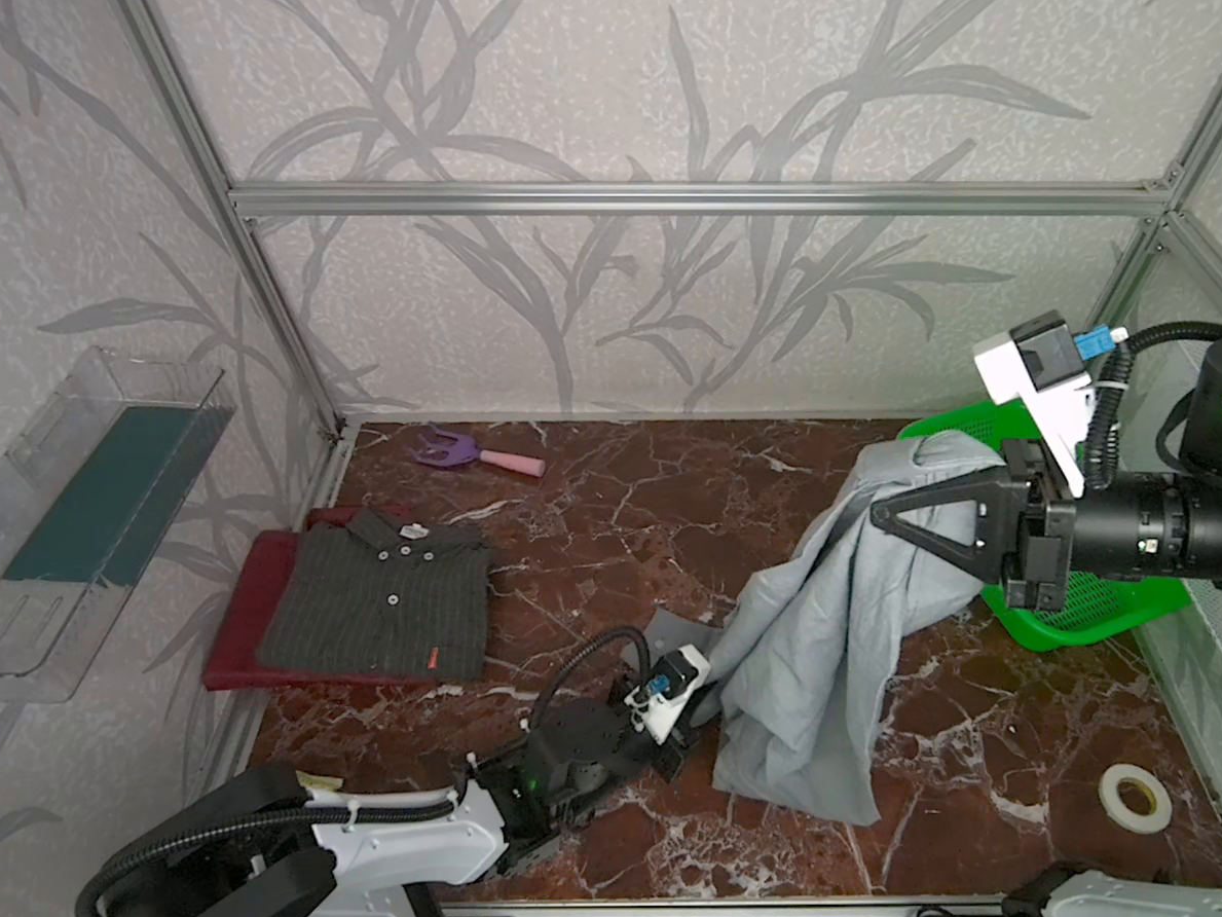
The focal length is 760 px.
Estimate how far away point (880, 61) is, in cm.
87.0
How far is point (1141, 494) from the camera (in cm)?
39.9
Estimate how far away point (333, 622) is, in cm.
93.0
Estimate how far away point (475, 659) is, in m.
0.931
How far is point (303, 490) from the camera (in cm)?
121.5
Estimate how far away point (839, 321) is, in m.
1.158
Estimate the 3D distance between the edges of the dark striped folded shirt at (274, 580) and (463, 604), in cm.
23.6
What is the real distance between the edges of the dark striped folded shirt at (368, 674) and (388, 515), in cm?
22.8
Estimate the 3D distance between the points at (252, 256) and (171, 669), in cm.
53.9
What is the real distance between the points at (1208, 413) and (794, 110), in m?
0.701
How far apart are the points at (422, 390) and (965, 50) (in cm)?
90.9
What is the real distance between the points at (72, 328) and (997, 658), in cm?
111.0
